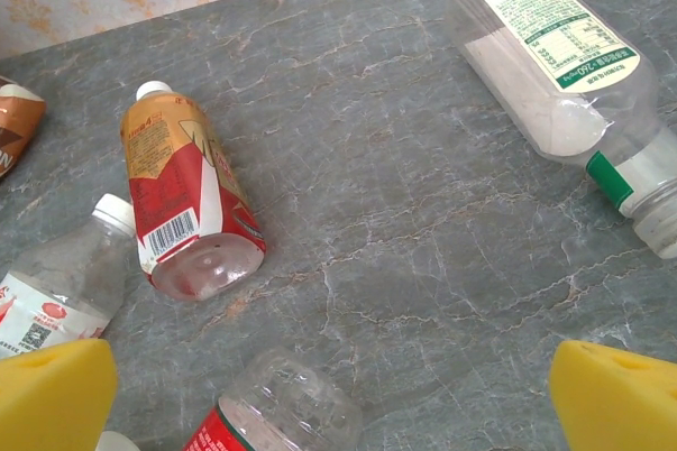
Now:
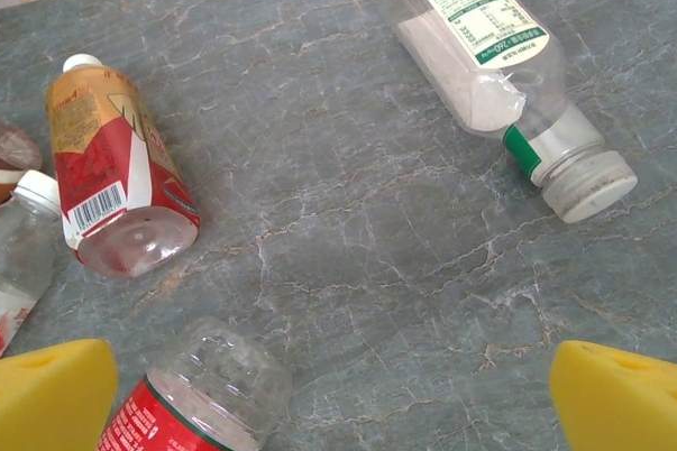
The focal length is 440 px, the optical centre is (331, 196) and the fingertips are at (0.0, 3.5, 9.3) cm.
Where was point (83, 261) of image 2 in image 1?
[155, 285]
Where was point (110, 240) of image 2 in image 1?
[181, 265]
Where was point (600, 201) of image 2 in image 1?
out of view
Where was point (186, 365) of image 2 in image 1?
[259, 397]
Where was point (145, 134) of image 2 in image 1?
[214, 159]
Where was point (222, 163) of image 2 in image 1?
[287, 187]
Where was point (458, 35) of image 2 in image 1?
[536, 57]
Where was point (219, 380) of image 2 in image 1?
[292, 416]
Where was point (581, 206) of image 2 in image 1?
out of view
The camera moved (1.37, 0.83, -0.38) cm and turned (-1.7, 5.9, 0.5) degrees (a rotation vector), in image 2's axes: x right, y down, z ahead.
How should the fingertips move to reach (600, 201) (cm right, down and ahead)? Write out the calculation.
In image 1: out of view, so can't triangulate
Estimated depth ≈ 21.3 cm
Right of the camera ≈ 13.2 cm
Down from the camera ≈ 0.3 cm
Offset = (right, down, depth) - fingertips = (13.2, 0.3, 21.3) - (0.0, 3.5, 9.3) = (13.2, -3.2, 12.0) cm
Between the fingers? no
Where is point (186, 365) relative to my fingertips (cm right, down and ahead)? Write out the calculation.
In image 1: (259, 397)
Lens distortion: small
Corrected for the turn = (259, 397) rotated by (1.7, -5.9, -0.5) degrees = (215, 386)
Shift in x = 215 - 186 = 29 px
Pixels from centre = 215 - 331 = -116 px
Depth = (focal length * move right - pixels from centre * move ahead) / shift = (440 * 1.37 - (-116) * (-0.38)) / 29 = (602.8 - 44.08) / 29 = 558.72 / 29 = 19.3 cm
Right of the camera = (x - centre x) * depth / focal length = (186 - 331) * 19.3 / 440 = -6.4 cm
Down from the camera = (y - centre y) * depth / focal length = (365 - 196) * 19.3 / 440 = 7.4 cm
Offset = (right, down, depth) - fingertips = (-6.4, 7.4, 19.3) - (0.0, 3.5, 9.3) = (-6.4, 3.9, 10.0) cm
Between the fingers? no
